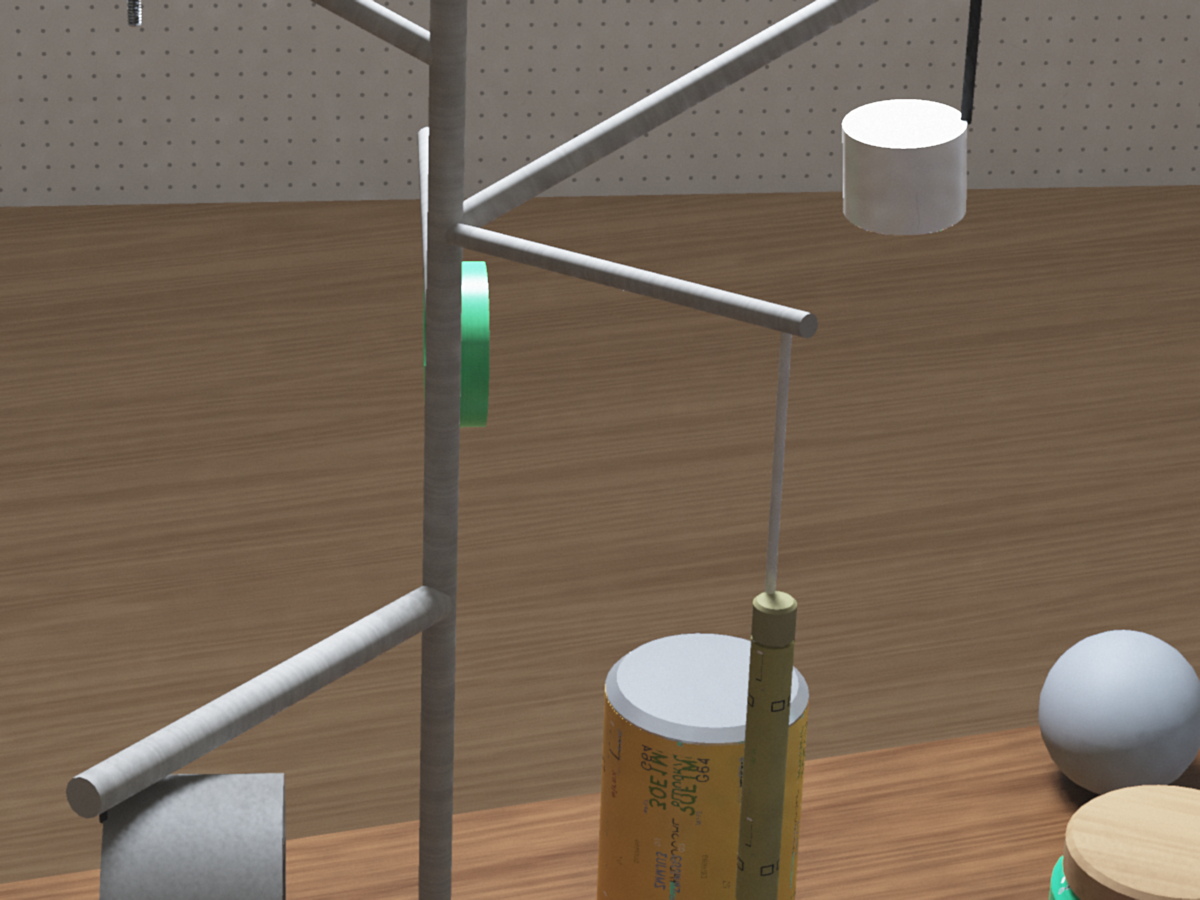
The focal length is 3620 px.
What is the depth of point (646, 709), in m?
1.291
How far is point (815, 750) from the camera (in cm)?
285.0
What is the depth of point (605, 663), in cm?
295.9
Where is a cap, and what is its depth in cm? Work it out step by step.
Position in the image: (904, 167)
Endpoints: (843, 168), (966, 168)
Span in pixels = 966 - 843 = 123 px
Physical span ≈ 3.7 cm
Distance from the camera = focal length × physical span / span in pixels = 3620 × 3.7 / 123 = 108.9 cm
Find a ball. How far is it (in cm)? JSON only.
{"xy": [1121, 712], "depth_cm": 141.4}
